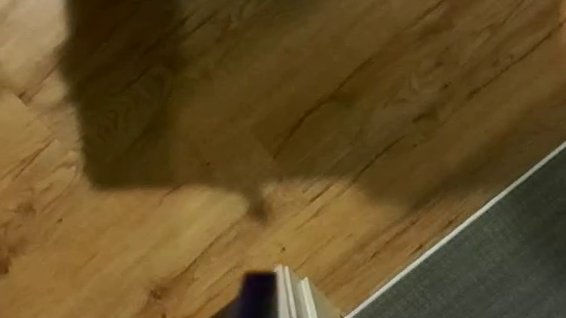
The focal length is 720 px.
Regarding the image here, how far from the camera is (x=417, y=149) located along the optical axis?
1.373 meters

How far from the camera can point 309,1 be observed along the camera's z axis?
1.335 metres

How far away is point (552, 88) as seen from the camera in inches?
53.73

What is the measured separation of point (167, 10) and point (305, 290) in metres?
0.563

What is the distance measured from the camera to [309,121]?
136.2 centimetres

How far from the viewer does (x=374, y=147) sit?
1.370 m

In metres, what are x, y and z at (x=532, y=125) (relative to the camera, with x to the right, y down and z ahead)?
(0.483, -0.065, 1.372)

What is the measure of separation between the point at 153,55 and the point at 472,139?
2.026 ft

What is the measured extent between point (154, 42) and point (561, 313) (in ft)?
3.121

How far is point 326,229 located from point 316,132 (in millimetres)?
190

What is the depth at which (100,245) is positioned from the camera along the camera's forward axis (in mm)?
1383

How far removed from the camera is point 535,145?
1.378 metres

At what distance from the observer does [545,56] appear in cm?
135.7

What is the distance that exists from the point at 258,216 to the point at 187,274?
17.8cm

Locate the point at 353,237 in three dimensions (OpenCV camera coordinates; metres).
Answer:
(0.140, 0.154, 1.393)

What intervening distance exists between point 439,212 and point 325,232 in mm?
227

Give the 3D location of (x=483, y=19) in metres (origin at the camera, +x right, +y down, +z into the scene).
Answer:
(0.375, -0.261, 1.345)

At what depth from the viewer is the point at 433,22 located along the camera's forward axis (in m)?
1.344
